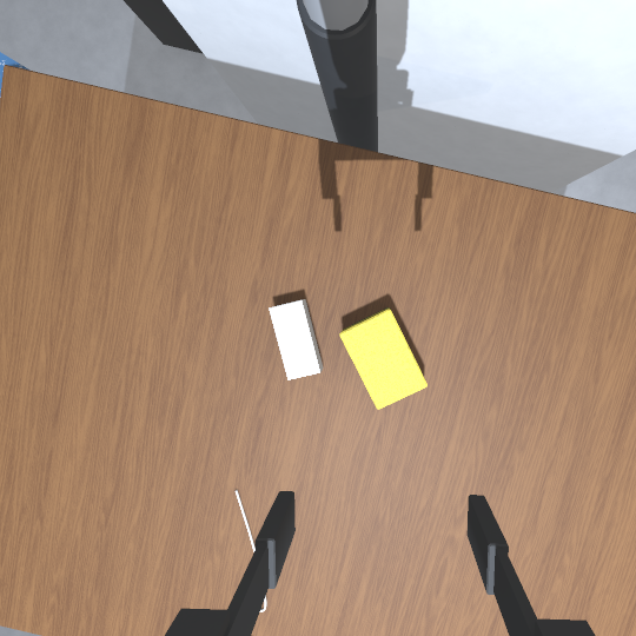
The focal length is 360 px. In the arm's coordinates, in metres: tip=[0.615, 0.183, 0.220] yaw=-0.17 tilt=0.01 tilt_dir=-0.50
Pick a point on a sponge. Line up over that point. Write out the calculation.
Sponge: at (383, 358)
Spot straight below the gripper: (380, 367)
Offset right in the picture: about 0.004 m
Offset up in the picture: about 0.012 m
Picture right, in the arm's axes = (cos(yaw), sin(yaw)) = (cos(-0.17), sin(-0.17)) = (0.986, -0.169)
Picture up, in the arm's axes = (-sin(yaw), cos(yaw)) = (0.169, 0.986)
Move = offset right * picture right + offset up * picture up = 0.004 * (0.986, -0.169) + 0.012 * (0.169, 0.986) = (0.006, 0.011) m
Goal = tip + move = (0.615, 0.183) + (0.006, 0.011) = (0.621, 0.194) m
Distance to move = sqrt(0.006^2 + 0.011^2) = 0.013 m
Lined up already (within 0.02 m)? 0.013 < 0.02, so yes
